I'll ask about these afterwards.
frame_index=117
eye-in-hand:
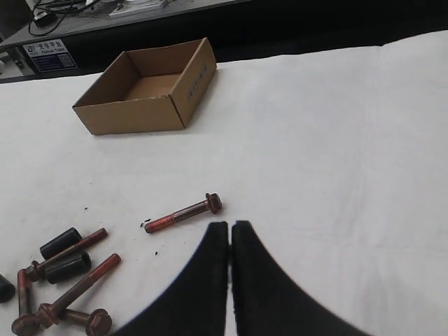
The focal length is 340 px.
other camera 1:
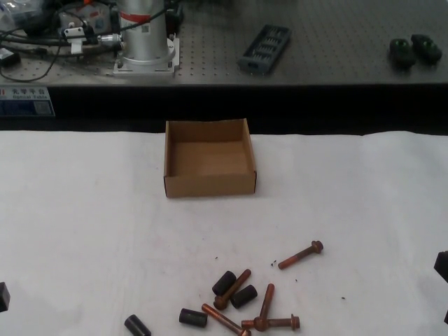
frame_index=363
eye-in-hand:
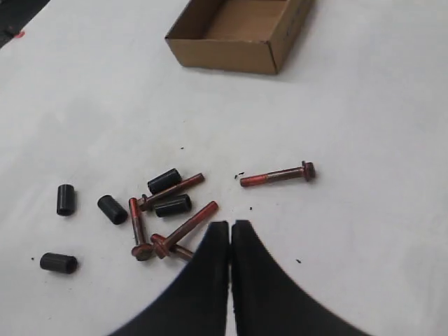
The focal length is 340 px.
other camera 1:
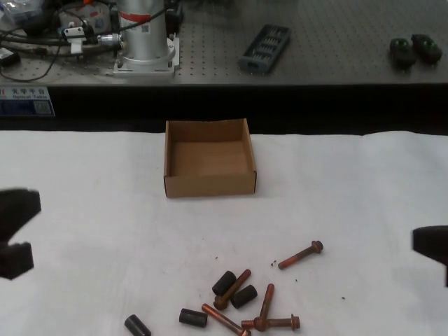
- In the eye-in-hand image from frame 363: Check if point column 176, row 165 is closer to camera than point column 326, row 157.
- no
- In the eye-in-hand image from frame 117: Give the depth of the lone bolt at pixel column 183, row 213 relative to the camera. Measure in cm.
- 31.7 centimeters
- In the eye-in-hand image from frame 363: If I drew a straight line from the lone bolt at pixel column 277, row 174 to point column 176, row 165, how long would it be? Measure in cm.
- 12.2 centimeters
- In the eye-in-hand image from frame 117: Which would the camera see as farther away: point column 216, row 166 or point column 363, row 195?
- point column 216, row 166
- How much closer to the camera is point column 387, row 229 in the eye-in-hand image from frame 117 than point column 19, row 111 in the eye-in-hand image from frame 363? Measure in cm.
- 28.5 centimeters
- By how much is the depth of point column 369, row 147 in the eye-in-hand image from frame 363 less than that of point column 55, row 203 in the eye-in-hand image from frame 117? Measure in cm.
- 6.3 centimeters
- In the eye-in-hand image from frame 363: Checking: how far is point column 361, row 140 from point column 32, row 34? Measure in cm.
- 66.8 centimeters
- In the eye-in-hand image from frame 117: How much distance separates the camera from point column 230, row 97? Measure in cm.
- 46.2 centimeters
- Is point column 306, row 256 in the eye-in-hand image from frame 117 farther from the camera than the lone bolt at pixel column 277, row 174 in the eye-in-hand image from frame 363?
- no
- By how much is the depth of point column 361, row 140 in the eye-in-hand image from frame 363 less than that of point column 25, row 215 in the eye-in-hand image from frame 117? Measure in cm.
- 5.5 centimeters
